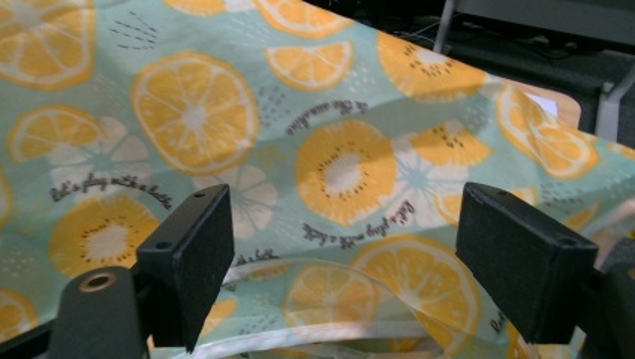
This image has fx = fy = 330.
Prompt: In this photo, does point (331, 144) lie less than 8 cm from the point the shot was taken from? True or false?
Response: False

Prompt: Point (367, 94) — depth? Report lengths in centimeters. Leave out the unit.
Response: 13.5

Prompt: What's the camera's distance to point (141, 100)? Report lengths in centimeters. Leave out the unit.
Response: 13.6

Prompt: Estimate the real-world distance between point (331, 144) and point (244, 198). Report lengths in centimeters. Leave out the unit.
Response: 4.8

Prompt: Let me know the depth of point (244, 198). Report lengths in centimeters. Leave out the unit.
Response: 15.2

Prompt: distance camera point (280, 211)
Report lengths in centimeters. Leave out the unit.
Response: 15.1

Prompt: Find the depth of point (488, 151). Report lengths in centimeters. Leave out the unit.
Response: 13.6

